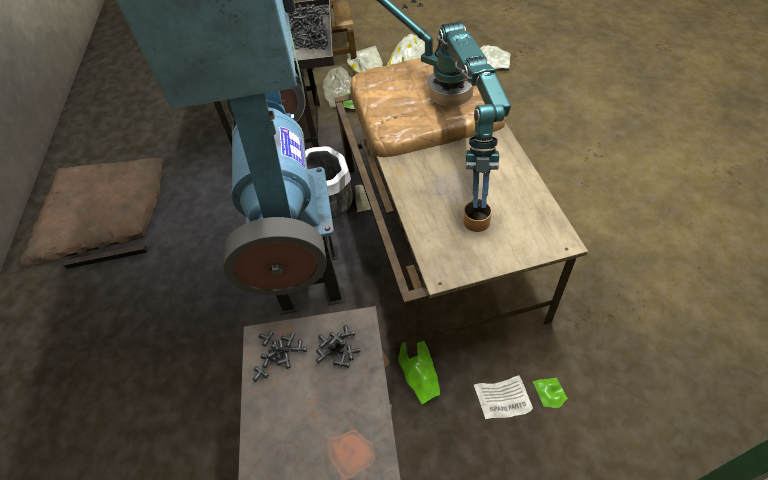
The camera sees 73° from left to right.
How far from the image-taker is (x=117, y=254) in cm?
195.3

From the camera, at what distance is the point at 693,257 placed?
70.28 inches

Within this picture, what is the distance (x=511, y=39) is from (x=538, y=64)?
245 millimetres

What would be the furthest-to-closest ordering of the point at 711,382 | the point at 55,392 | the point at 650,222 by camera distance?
the point at 650,222
the point at 55,392
the point at 711,382

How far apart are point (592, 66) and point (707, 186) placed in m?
0.827

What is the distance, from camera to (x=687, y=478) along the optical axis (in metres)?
1.376

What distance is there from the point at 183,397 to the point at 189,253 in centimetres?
56.9

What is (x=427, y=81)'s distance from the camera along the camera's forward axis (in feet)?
5.794

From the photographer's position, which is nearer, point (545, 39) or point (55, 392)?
point (55, 392)

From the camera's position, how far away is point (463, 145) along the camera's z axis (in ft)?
5.344

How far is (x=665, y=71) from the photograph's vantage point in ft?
7.867

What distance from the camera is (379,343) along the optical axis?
1187 mm

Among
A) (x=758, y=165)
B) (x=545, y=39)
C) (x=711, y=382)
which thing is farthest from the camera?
(x=545, y=39)

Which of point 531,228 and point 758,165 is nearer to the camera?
point 531,228

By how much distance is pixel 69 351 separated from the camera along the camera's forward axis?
174.6 centimetres

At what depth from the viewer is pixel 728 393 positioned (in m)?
1.501

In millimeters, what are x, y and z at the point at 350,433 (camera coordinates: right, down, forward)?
(-69, 399, 1070)

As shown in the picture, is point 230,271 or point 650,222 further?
point 650,222

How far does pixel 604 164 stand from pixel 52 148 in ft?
7.998

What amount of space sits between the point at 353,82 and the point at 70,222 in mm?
1248

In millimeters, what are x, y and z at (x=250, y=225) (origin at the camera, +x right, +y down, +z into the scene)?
(-279, -30, 1084)

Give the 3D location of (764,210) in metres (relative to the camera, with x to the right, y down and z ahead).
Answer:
(1.381, -0.107, 1.882)

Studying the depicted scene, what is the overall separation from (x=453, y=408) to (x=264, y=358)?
63.9 cm
